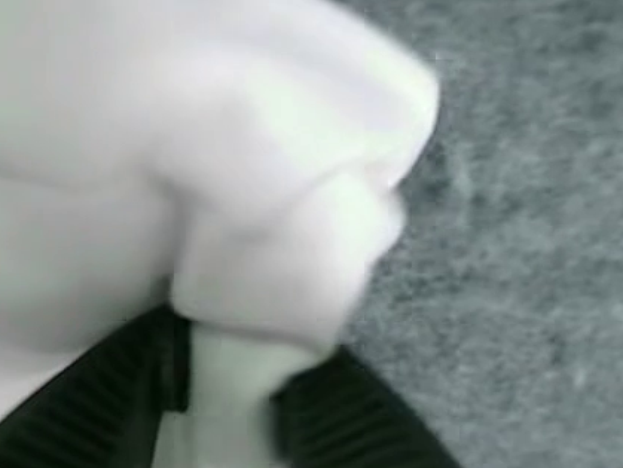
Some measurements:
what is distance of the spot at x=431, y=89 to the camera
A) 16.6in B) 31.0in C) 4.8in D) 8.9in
C) 4.8in
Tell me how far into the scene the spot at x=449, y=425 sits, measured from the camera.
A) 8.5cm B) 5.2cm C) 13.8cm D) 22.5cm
C) 13.8cm
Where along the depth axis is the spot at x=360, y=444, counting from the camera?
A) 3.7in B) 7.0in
A) 3.7in
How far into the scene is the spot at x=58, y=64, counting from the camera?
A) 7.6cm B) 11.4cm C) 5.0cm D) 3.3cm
B) 11.4cm
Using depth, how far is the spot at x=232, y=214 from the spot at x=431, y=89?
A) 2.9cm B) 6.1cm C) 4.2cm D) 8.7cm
C) 4.2cm
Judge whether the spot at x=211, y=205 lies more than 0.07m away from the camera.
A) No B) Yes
B) Yes
